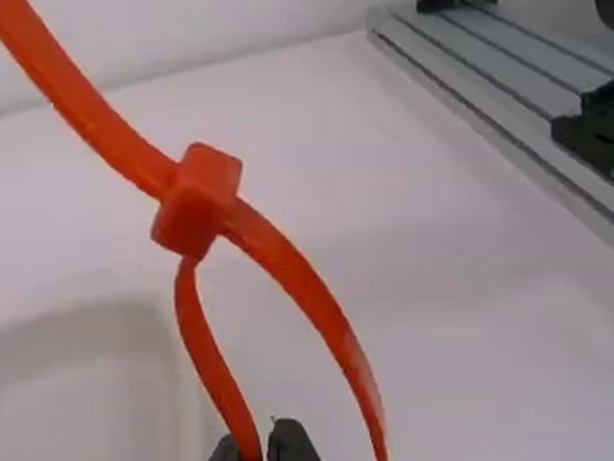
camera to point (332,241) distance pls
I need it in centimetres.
47.2 centimetres.

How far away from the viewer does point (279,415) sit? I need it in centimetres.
34.6 centimetres.

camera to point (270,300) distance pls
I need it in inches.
16.8 inches.

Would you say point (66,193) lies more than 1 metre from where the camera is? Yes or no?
No.

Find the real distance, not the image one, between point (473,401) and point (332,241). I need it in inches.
6.6 inches.

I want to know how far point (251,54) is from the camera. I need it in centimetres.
86.5 centimetres.

